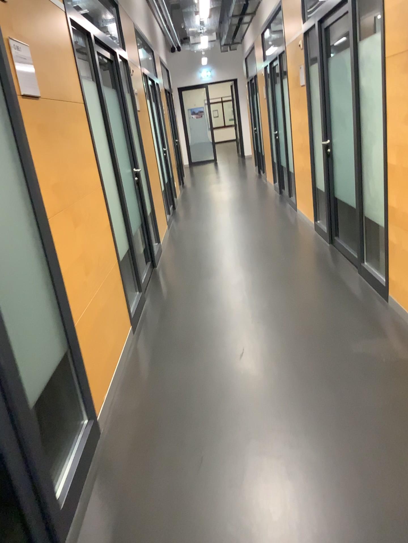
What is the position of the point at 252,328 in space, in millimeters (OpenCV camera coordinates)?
(342, 434, 3098)

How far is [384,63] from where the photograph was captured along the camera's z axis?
2.58 meters

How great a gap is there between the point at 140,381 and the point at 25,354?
1.15 m

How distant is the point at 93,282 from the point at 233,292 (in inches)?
62.6

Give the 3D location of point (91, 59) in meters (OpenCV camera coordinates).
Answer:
(-0.74, -1.37, 2.99)

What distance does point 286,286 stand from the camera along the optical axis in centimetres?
375

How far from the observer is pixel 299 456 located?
190 cm

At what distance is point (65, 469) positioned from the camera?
1826 mm

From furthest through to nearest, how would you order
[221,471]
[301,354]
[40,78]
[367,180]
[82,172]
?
[367,180], [301,354], [82,172], [40,78], [221,471]

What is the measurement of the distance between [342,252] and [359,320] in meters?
1.45

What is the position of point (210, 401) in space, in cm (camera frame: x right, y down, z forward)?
(4, 71, 236)

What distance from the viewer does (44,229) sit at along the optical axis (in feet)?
5.99

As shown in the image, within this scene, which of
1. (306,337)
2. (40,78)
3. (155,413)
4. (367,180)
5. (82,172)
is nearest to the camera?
(40,78)

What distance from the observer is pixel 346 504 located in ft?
5.36

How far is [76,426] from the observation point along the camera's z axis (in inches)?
83.0

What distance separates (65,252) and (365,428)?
1.56m

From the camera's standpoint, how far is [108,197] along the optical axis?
3.05 meters

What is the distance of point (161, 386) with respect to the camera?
8.40ft

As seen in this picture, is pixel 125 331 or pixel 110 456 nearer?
pixel 110 456

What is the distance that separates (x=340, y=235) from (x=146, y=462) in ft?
10.7

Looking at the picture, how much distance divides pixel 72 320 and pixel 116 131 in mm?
1905

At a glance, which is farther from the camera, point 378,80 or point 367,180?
point 367,180

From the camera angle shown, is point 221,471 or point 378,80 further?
point 378,80
